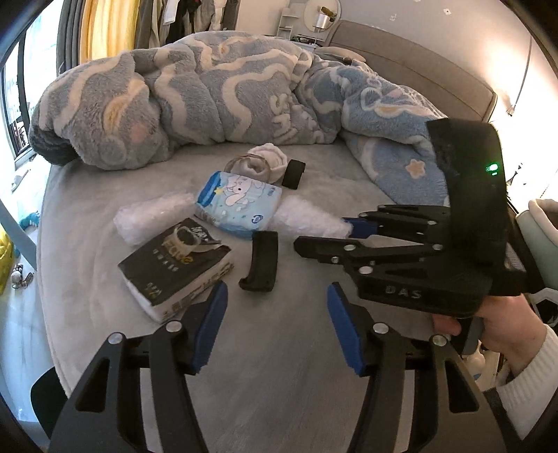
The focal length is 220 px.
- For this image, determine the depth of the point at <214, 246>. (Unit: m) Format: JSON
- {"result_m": 0.146}
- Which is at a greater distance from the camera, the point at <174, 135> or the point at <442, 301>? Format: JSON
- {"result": "point at <174, 135>"}
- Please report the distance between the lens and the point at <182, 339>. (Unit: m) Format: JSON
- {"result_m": 0.069}
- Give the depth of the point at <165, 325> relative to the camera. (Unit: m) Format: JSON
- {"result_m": 0.072}
